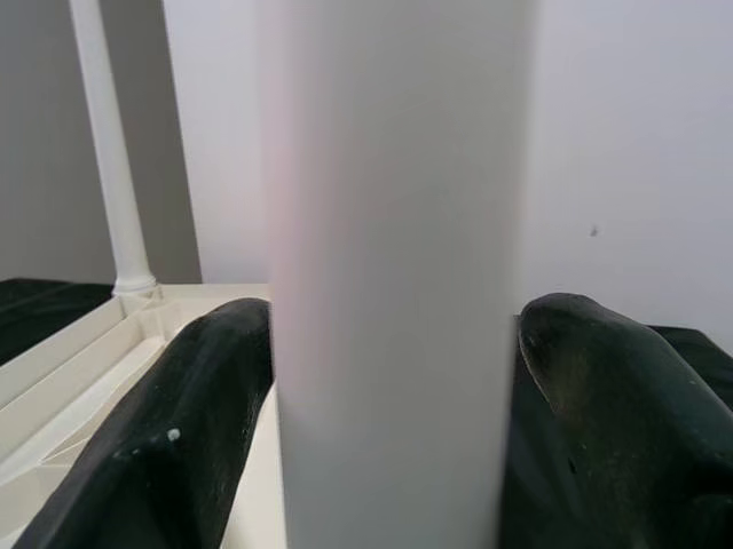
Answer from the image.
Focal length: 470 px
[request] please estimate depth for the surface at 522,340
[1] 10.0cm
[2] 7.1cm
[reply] 1
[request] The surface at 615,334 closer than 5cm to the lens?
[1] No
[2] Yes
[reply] 1
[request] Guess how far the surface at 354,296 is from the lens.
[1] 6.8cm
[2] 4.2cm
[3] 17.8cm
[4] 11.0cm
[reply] 1
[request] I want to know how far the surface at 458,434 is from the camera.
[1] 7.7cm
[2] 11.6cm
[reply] 1
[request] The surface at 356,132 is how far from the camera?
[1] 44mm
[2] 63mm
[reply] 2
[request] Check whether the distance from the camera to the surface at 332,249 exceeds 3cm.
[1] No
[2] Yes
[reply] 2
